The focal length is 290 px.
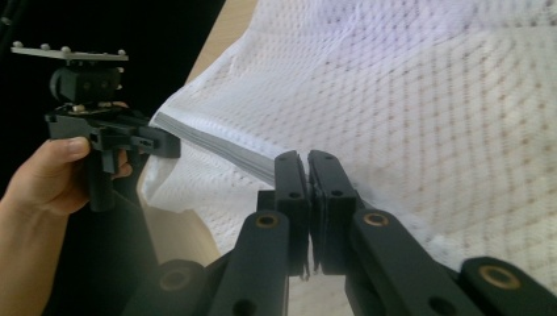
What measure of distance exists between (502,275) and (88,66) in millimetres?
274

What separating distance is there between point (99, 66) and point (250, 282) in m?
0.25

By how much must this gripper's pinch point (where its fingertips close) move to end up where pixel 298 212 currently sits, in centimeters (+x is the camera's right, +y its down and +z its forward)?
(-0.3, 0.8, -3.4)

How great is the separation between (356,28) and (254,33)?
0.312 feet

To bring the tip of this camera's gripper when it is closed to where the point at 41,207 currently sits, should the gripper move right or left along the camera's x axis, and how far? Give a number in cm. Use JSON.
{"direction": "left", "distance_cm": 20.8}

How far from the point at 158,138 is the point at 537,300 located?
0.20 metres

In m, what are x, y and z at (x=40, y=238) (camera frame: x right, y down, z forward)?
(-0.217, 0.074, 0.259)

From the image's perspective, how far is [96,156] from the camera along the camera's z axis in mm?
231

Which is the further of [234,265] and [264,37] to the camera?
[264,37]

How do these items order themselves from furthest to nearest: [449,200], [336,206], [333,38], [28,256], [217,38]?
[217,38], [28,256], [333,38], [449,200], [336,206]

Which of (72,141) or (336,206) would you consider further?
(72,141)

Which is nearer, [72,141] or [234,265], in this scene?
[234,265]

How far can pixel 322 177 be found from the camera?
8.9cm

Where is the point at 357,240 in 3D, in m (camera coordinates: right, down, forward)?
(0.018, 0.019, 0.065)

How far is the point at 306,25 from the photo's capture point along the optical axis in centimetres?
21.1

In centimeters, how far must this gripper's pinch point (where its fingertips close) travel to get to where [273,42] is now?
15.8

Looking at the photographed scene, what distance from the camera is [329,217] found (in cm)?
7.7

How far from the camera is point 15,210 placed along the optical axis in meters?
0.24

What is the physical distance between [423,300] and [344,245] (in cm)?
3.0

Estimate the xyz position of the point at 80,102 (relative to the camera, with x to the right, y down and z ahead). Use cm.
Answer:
(-15.3, -4.3, 21.9)

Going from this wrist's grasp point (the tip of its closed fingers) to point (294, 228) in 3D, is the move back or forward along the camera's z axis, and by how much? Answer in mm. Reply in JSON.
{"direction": "back", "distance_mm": 35}

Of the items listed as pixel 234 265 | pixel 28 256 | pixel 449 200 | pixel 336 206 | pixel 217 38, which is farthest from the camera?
pixel 217 38

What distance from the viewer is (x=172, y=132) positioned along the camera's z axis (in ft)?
0.64

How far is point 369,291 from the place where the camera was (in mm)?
64

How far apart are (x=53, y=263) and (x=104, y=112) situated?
0.613 feet

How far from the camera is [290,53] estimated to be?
224 mm

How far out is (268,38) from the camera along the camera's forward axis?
0.24m
